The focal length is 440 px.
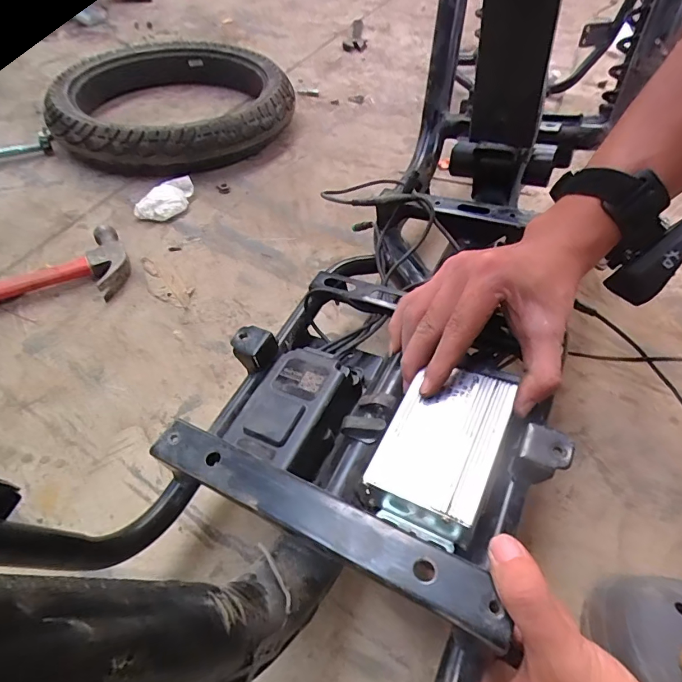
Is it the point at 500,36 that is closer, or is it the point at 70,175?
the point at 500,36

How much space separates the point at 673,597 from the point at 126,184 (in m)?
0.713

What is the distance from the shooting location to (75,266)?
47.8cm

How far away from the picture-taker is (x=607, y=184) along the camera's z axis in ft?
0.963

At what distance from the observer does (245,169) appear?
2.143 ft

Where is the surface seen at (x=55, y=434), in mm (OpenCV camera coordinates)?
(-245, 80, 380)

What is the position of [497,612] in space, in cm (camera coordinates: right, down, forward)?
(7.4, 12.9, 21.0)

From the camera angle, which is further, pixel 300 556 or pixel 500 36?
pixel 500 36

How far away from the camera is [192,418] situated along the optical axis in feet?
1.289

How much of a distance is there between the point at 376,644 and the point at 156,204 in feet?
1.717

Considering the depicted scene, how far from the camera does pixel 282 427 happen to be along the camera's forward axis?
11.58 inches

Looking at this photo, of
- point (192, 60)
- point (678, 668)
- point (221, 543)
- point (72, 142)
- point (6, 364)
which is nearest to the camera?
point (678, 668)

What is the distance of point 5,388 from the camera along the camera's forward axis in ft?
1.336

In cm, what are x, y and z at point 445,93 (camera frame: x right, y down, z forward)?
(12.0, -28.6, 51.0)

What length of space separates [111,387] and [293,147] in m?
0.483

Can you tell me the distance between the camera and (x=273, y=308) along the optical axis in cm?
47.8

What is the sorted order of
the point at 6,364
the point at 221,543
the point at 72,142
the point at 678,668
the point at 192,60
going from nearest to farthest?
1. the point at 678,668
2. the point at 221,543
3. the point at 6,364
4. the point at 72,142
5. the point at 192,60

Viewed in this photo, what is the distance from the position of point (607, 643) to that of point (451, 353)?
197 mm

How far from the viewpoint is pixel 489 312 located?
272mm

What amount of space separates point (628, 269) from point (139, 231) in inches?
20.46

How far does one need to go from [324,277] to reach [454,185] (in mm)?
370

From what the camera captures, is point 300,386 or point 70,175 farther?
point 70,175

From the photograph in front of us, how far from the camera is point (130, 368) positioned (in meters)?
0.425
